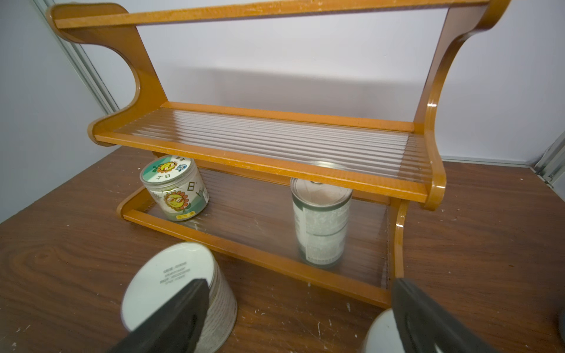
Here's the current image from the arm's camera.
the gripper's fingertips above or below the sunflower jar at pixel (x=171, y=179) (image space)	Below.
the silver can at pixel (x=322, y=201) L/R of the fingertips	Right.
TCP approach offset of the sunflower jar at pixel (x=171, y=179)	8.6 inches.
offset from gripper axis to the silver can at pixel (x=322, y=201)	Right: 1.3 inches; down: 1.3 inches.
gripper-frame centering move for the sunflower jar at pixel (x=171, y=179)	Left: 7.6 inches; down: 2.2 inches.
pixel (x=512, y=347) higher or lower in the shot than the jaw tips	Lower.
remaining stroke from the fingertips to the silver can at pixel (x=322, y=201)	4.9 inches.
